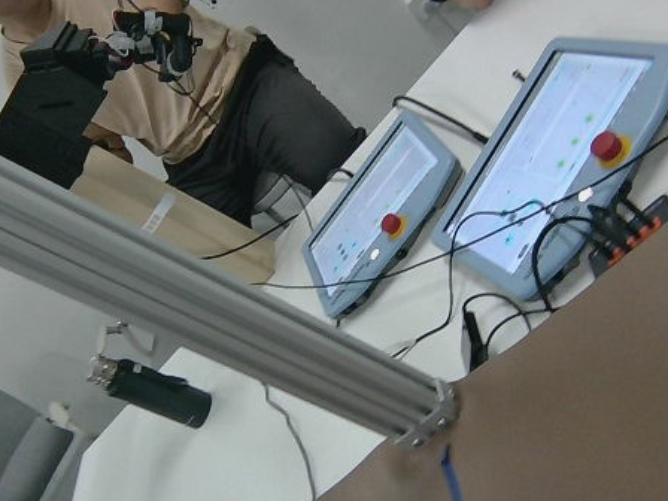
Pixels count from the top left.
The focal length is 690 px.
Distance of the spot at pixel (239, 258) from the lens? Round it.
The camera depth at the spot at pixel (239, 258) is 1.28 meters.
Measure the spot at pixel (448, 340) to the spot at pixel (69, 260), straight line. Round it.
The distance separating the spot at pixel (448, 340) and the spot at pixel (69, 260) is roughly 0.50 meters.
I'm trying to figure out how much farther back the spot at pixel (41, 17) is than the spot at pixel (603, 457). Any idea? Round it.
How much farther the spot at pixel (41, 17) is than the spot at pixel (603, 457) from the camera: 0.91 meters.
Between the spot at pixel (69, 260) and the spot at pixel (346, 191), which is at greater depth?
Comparing the spot at pixel (346, 191) and the spot at pixel (69, 260), the more distant object is the spot at pixel (346, 191).
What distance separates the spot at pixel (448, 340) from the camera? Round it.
From the look of it, the spot at pixel (448, 340) is 0.83 meters from the camera.
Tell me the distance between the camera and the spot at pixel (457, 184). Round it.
In camera coordinates, the spot at pixel (457, 184) has a depth of 0.95 meters.
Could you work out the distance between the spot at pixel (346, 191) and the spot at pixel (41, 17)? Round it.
The Euclidean distance from the spot at pixel (346, 191) to the spot at pixel (41, 17) measures 0.77 meters.
